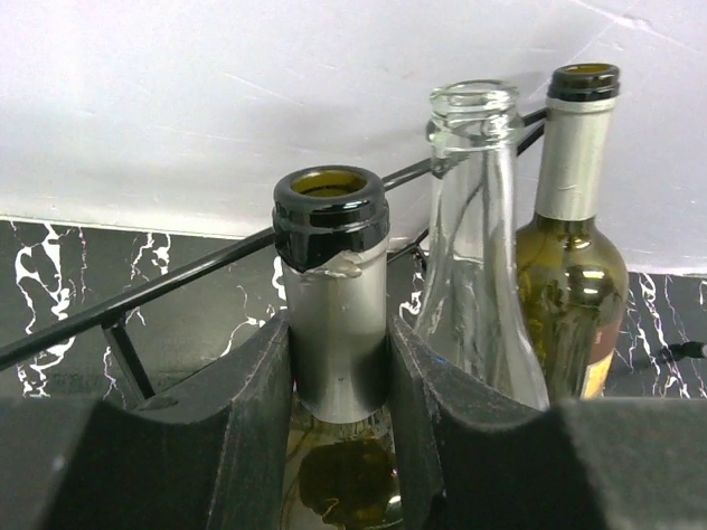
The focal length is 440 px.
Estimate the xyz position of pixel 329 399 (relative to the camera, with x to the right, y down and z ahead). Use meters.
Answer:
(-0.007, 0.040, 0.129)

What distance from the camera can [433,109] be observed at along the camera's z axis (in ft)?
0.492

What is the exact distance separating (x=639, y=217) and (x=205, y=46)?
1.310 feet

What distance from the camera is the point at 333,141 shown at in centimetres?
25.7

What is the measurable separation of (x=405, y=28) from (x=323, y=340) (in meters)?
0.145

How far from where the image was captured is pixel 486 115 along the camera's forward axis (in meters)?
0.144

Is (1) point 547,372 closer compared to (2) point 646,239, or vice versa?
(1) point 547,372

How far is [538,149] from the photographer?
0.281 m

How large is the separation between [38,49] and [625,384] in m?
0.546

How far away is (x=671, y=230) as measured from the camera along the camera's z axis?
447 millimetres

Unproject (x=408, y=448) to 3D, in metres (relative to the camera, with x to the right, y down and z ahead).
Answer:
(0.012, 0.041, 0.098)

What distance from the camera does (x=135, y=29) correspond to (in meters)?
0.175

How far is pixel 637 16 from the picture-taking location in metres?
0.197

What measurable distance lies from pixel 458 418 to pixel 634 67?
24.5 centimetres

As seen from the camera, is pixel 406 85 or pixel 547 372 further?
pixel 547 372

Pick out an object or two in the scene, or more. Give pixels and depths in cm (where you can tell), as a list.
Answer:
- wall (220, 87): 20.9 cm
- wine bottle (329, 221): 10.1 cm
- clear empty bottle (472, 221)
- wine rack (165, 286): 11.3 cm
- green bottle (573, 277): 22.3 cm

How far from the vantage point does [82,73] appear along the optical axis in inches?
7.57

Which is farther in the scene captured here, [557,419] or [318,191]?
[318,191]
